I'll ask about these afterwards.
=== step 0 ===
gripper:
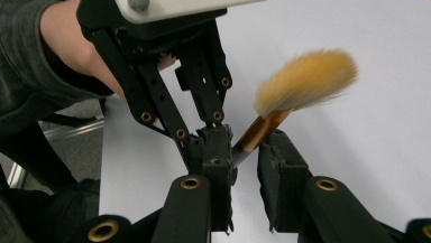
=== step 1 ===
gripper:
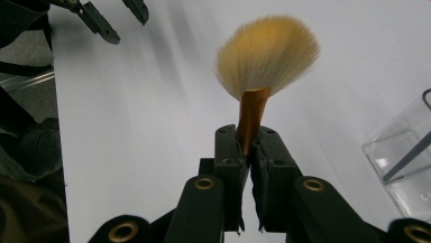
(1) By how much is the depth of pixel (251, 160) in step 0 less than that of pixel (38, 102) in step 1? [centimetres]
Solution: 87.0
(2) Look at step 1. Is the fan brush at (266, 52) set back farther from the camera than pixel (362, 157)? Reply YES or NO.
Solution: NO.
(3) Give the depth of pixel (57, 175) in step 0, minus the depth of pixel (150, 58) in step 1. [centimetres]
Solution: 18.5
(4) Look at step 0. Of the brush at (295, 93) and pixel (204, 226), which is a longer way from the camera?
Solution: brush at (295, 93)
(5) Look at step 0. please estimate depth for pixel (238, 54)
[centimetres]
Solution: 36.8
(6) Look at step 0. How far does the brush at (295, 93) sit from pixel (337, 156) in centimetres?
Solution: 18.4
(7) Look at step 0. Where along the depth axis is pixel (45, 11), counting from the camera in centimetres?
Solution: 17.5
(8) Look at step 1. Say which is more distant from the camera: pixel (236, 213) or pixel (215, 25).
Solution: pixel (215, 25)
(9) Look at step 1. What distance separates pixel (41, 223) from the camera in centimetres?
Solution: 34.3
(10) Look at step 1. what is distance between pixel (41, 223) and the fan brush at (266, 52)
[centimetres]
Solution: 40.8
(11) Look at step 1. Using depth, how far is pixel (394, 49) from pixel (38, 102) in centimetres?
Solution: 131.9
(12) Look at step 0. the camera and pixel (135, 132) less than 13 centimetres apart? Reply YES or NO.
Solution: NO.
